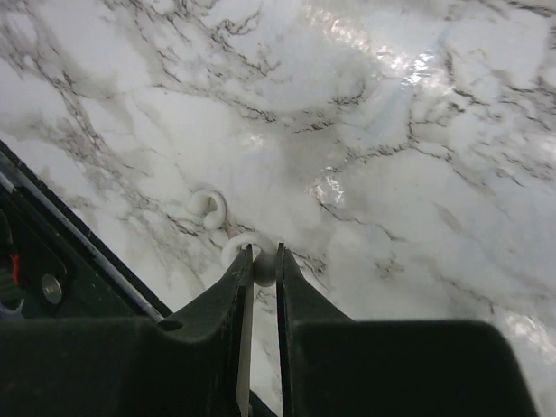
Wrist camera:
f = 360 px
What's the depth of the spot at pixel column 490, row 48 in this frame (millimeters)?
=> roughly 158 millimeters
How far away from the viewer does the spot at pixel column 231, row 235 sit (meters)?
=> roughly 0.240 meters
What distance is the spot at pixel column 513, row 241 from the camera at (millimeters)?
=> roughly 167 millimeters
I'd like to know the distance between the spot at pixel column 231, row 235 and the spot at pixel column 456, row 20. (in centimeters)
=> roughly 17.4 centimeters
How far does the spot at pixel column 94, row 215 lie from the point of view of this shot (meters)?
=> roughly 0.301 meters
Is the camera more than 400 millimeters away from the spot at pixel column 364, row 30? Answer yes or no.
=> no
